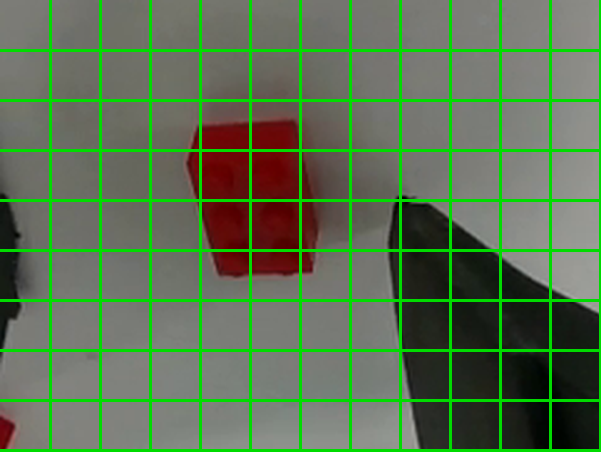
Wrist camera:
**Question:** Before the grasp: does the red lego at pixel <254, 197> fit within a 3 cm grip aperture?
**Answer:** Yes

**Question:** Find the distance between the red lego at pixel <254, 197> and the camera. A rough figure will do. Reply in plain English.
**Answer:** The red lego at pixel <254, 197> sits about 15 cm away.

